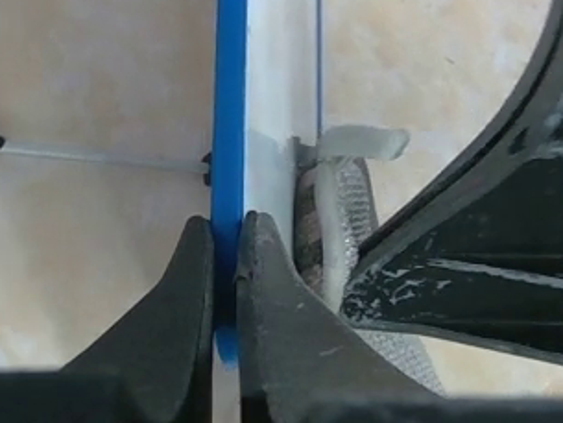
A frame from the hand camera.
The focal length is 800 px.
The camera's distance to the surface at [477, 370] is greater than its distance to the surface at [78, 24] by 7.3 cm.
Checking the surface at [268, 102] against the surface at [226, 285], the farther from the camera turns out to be the surface at [268, 102].
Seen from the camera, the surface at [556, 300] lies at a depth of 23.0 cm.
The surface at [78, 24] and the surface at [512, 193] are 20.0 cm apart.
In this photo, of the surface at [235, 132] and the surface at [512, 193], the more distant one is the surface at [512, 193].
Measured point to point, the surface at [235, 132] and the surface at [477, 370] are 29.2 cm apart.
